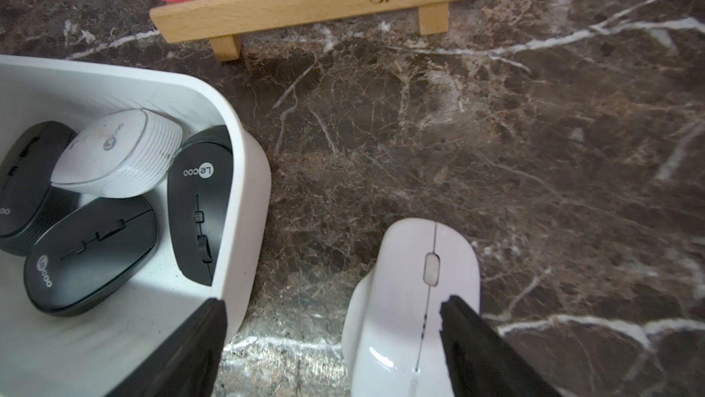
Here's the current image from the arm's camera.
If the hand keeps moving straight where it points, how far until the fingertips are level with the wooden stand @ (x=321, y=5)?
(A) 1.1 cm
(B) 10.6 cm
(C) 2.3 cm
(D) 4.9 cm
(B)
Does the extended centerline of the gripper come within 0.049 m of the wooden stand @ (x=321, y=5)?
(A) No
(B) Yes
(A)
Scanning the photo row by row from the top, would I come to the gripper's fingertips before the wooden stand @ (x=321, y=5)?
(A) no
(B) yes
(A)
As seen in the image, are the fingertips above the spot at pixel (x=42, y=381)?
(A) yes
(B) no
(A)
